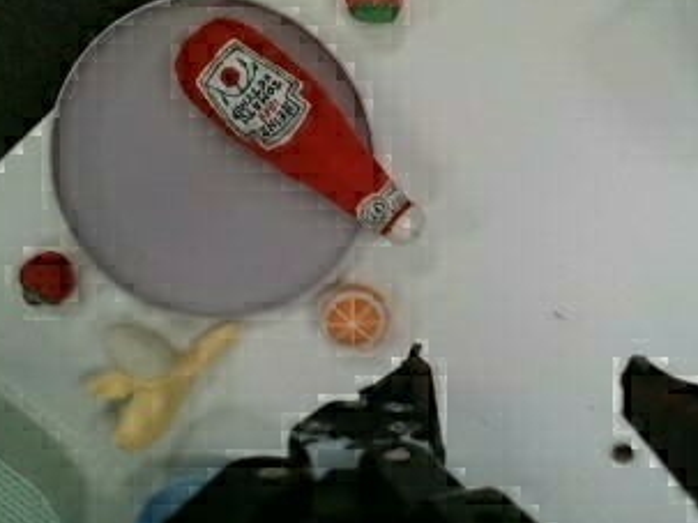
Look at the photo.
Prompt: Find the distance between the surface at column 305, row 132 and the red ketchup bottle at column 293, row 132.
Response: Close to 0.8 cm.

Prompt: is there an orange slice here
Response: yes

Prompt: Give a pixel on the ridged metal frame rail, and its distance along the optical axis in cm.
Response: No ridged metal frame rail in view, so I can't say.

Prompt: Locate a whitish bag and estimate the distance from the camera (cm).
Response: No whitish bag in view, so I can't say.

